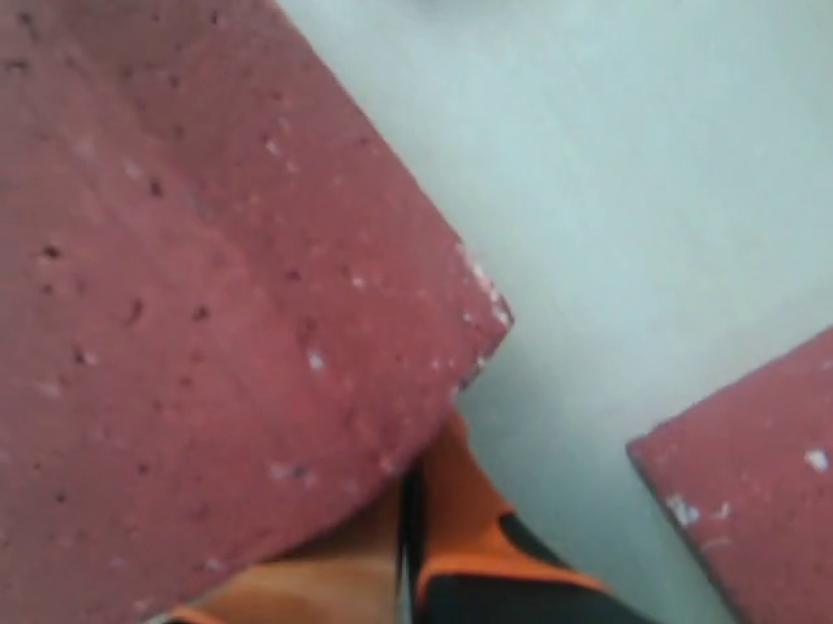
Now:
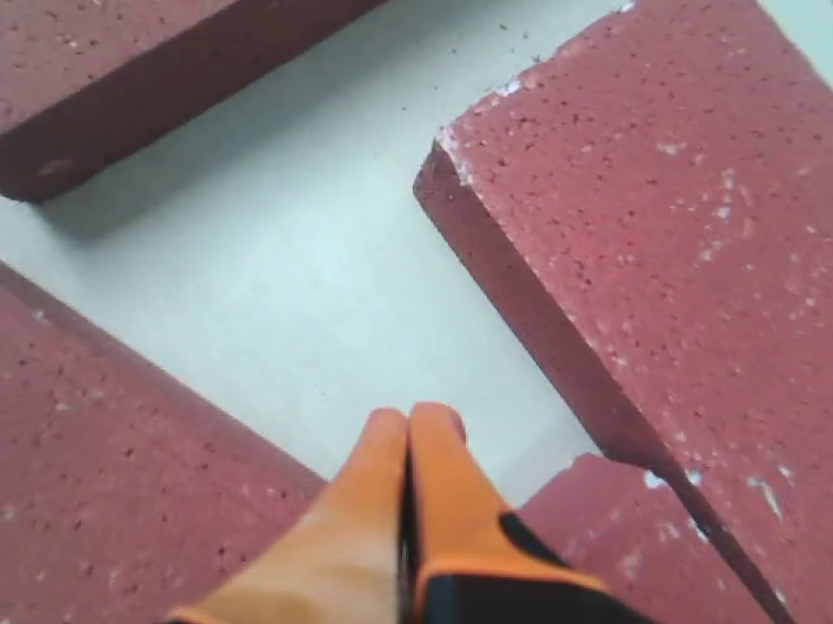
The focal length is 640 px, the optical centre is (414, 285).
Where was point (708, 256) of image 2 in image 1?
out of view
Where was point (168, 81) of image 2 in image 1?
out of view
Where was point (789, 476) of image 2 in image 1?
out of view
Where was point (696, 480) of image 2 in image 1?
out of view
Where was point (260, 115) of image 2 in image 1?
out of view
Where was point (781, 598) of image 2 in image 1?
out of view
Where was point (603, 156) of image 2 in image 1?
out of view
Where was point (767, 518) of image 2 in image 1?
out of view
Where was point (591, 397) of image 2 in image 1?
out of view
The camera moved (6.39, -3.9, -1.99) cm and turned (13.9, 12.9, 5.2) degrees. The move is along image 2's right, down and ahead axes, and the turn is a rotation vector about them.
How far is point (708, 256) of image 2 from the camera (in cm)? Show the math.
In image 1: out of view, so can't triangulate
Depth by eye ≈ 18.6 cm
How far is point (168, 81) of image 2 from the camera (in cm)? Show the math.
In image 1: out of view, so can't triangulate
Depth by eye ≈ 19.0 cm
